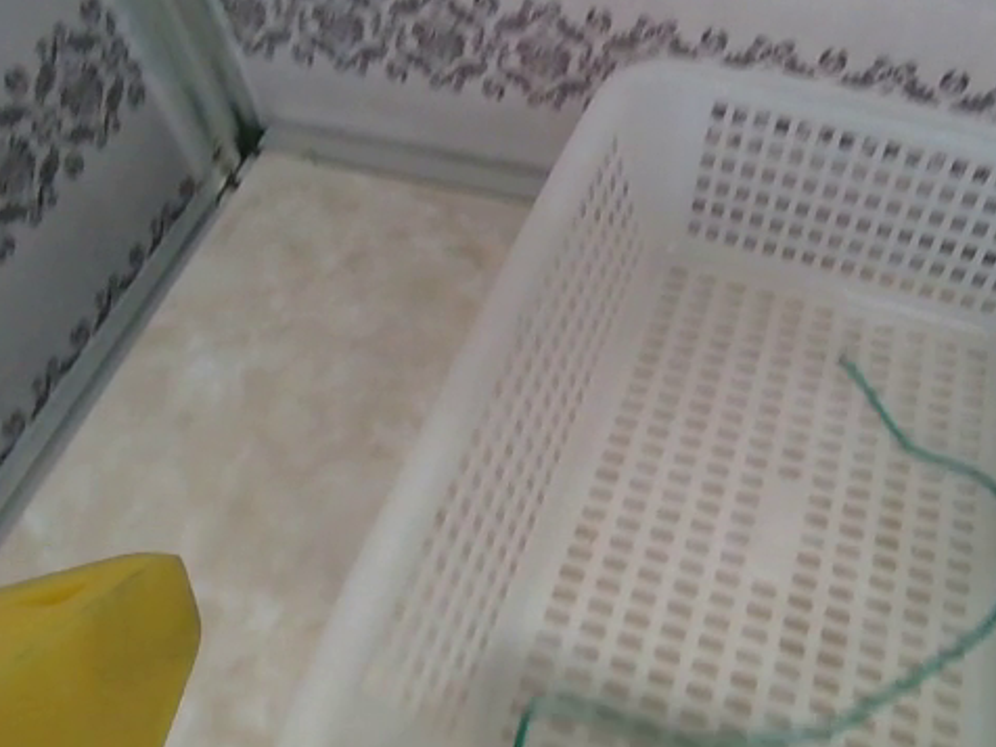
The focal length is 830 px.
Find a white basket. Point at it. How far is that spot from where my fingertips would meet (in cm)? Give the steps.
Where the fingertips would meet: pixel (606, 602), depth ≈ 9.4 cm
White basket: pixel (572, 212), depth ≈ 34.7 cm
Forward = object depth − fingertip depth = 34.7 − 9.4 = 25.3 cm
Right of the fingertips ≈ -1.2 cm
Down from the fingertips ≈ -7.2 cm
Distance = √(forward² + right² + down²) = √(25.3² + (-1.2)² + (-7.2)²) = 26.3 cm
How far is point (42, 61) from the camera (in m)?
0.403
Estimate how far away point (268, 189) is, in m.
0.482
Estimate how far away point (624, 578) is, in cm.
34.9
